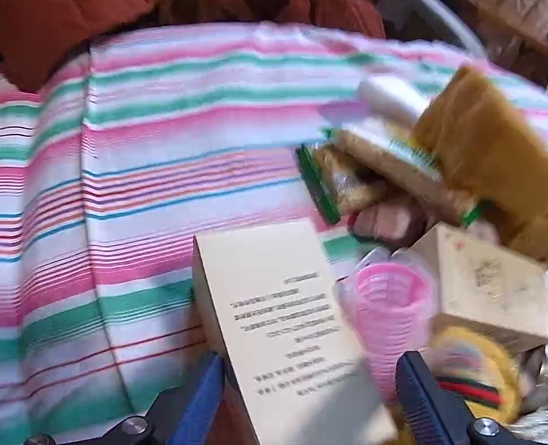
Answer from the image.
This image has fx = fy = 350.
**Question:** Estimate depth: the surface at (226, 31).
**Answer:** About 27.7 centimeters from the camera.

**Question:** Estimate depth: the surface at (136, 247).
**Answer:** About 16.2 centimeters from the camera.

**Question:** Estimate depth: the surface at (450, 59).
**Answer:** About 36.2 centimeters from the camera.

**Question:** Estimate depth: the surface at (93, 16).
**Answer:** About 23.7 centimeters from the camera.

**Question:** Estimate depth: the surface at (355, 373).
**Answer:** About 10.5 centimeters from the camera.

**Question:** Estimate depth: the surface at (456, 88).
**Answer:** About 15.8 centimeters from the camera.

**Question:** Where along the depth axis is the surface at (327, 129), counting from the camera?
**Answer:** Maybe 23.4 centimeters.

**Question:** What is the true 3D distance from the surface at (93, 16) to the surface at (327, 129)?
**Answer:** approx 22.8 centimeters

